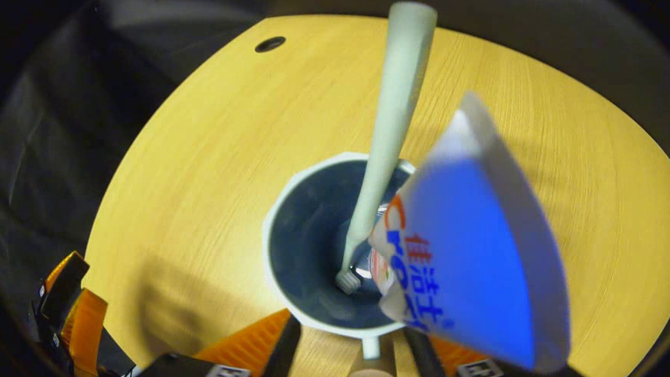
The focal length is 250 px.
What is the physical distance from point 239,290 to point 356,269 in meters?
0.12

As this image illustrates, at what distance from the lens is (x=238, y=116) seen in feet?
0.94

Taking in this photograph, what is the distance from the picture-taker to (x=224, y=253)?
0.22 metres

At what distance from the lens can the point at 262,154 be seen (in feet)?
0.82

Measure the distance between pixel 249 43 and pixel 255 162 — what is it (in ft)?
1.01

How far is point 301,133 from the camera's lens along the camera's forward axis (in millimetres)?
245

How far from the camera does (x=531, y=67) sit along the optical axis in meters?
0.23

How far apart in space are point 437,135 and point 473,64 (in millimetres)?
160

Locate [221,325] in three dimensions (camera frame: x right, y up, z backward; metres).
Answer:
(-0.118, -0.151, -0.190)

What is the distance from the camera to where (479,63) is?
0.25 meters

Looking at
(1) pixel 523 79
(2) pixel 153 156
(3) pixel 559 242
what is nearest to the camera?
(3) pixel 559 242

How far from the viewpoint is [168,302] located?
211 millimetres

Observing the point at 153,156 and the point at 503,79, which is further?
the point at 153,156

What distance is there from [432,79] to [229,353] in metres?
0.33

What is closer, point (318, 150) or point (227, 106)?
point (318, 150)

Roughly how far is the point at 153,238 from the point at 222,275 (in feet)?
0.44

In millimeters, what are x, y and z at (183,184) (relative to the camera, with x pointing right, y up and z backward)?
(-190, 9, -267)

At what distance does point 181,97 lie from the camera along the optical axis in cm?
35.6

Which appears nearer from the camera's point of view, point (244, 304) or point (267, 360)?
point (267, 360)

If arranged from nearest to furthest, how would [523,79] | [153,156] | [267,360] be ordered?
[267,360]
[523,79]
[153,156]

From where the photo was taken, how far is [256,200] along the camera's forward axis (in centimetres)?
23.2

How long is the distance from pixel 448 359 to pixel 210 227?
0.813 feet

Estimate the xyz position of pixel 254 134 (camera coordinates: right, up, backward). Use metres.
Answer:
(-0.093, 0.072, -0.266)
